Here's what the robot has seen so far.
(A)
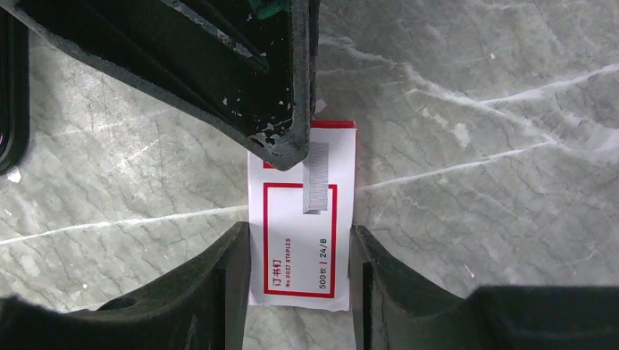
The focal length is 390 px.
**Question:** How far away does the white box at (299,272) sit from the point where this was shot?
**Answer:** The white box at (299,272) sits about 14.4 centimetres away.

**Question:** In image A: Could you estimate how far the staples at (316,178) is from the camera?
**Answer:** Roughly 13.9 centimetres from the viewpoint.

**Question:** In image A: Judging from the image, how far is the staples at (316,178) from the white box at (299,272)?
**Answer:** Roughly 3.5 centimetres.

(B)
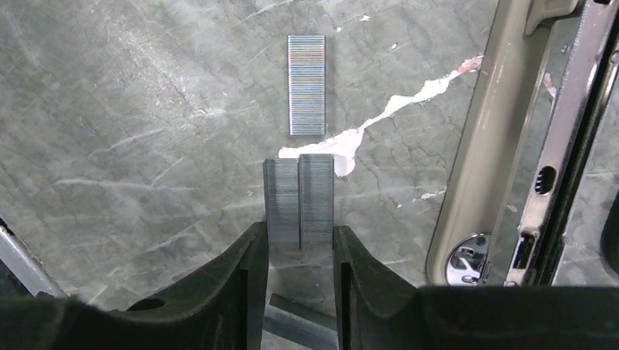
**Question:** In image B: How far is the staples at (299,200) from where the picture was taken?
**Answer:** That's 14.7 centimetres.

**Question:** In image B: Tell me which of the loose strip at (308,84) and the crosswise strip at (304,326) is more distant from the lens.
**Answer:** I'd go with the crosswise strip.

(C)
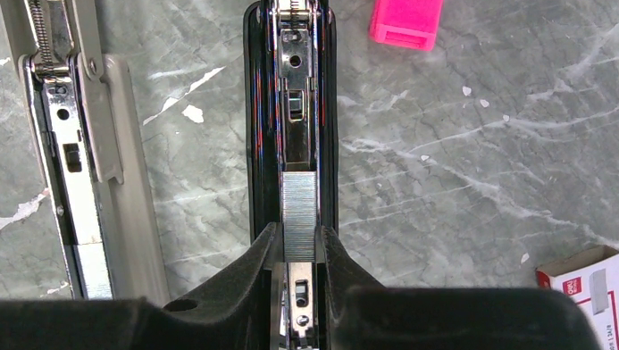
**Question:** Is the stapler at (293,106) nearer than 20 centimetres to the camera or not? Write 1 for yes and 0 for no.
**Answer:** 1

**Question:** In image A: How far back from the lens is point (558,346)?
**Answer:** 3.0 centimetres or so.

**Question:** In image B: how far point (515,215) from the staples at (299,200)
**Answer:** Straight line: 7.4 centimetres.

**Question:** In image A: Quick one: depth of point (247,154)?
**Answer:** It's 15.3 centimetres away.

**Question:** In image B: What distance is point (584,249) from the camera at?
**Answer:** Roughly 14.9 centimetres from the viewpoint.

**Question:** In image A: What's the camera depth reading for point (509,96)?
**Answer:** Estimated at 14.1 centimetres.

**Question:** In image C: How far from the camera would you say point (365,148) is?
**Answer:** Roughly 17.7 centimetres from the viewpoint.

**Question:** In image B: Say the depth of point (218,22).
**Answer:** It's about 13.3 centimetres away.

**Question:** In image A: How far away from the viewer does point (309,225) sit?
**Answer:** Roughly 14.1 centimetres from the viewpoint.

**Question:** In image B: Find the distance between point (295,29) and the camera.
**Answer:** Maybe 13.2 centimetres.

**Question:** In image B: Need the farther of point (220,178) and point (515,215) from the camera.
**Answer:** Point (220,178).

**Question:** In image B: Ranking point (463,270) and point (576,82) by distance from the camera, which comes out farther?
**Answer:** Point (463,270), it's more distant.

